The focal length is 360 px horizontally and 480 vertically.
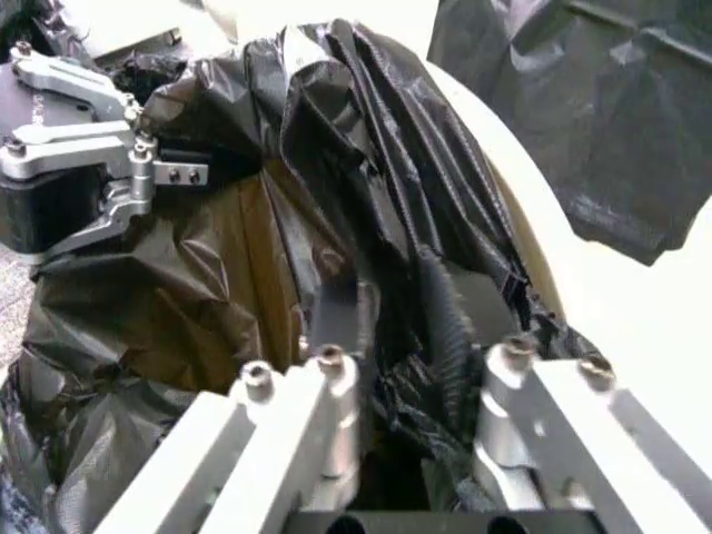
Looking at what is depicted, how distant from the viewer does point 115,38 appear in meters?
1.031

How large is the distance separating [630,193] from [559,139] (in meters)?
0.083

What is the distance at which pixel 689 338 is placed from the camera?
38.3 cm

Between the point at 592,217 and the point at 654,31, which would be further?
the point at 592,217

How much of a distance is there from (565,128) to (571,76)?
0.034 m

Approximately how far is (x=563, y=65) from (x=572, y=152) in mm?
66

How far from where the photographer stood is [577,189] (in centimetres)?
34.1

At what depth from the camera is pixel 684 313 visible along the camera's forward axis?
0.375 meters

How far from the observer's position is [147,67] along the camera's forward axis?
0.952 meters

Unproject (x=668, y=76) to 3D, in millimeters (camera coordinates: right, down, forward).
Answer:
(245, -112, 282)

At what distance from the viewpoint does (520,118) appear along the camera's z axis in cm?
30.1

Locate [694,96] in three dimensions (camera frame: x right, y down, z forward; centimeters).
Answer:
(26.5, -10.0, 28.2)

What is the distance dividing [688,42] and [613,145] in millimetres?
68

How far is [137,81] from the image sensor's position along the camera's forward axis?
3.130 feet

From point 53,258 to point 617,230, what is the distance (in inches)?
17.21

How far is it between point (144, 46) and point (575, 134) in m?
1.269

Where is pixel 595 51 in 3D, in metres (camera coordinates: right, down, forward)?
(0.187, -0.125, 0.280)

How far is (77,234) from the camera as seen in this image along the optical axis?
0.164 meters

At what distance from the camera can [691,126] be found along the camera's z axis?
29.1 cm

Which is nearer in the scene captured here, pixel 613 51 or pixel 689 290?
pixel 613 51
